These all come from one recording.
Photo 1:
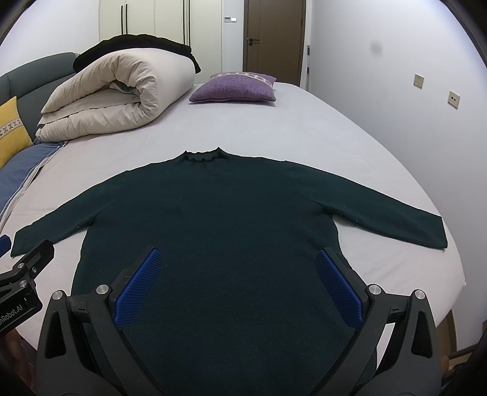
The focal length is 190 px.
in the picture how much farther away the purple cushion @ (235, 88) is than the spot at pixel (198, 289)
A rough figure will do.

61 centimetres

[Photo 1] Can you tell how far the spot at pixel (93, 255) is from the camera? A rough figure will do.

23 centimetres

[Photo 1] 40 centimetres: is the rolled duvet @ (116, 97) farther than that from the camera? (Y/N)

Y

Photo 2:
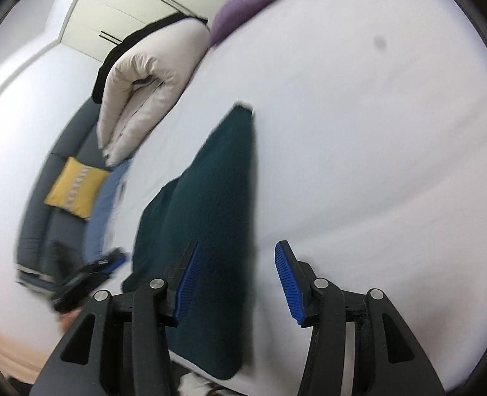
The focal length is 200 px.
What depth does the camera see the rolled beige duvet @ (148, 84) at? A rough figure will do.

75 centimetres

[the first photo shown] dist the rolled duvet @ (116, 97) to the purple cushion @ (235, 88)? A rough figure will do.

57 centimetres

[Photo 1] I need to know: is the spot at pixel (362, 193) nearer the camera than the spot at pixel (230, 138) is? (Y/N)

Y

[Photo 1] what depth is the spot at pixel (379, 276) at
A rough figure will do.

23 centimetres

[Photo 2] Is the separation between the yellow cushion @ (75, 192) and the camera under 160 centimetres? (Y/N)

Y

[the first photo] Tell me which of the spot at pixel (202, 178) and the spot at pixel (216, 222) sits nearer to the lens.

The spot at pixel (216, 222)

